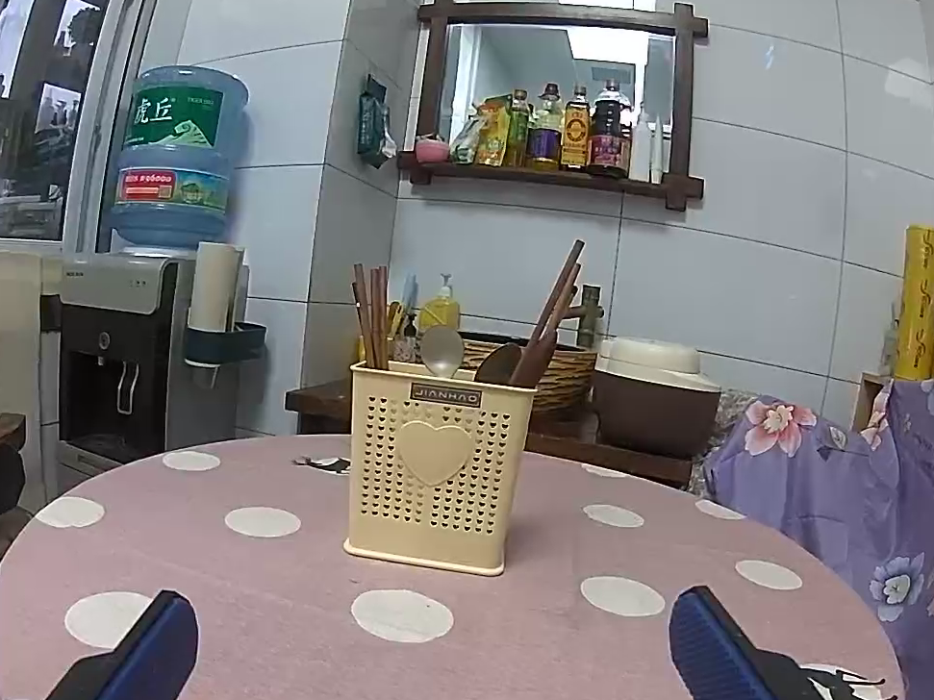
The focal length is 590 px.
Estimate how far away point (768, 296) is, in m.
1.277
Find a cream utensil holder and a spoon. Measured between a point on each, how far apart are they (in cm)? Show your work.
Cream utensil holder: at (435, 448), depth: about 45.6 cm
Spoon: at (441, 343), depth: about 47.7 cm
Offset across the image: about 8.4 cm
Depth offset = 47.7 - 45.6 = 2.1 cm
Distance = sqrt(offset across the image^2 + depth offset^2) = sqrt(8.4^2 + 2.1^2) = 8.7 cm
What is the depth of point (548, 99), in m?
1.308
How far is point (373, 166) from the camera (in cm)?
131.6
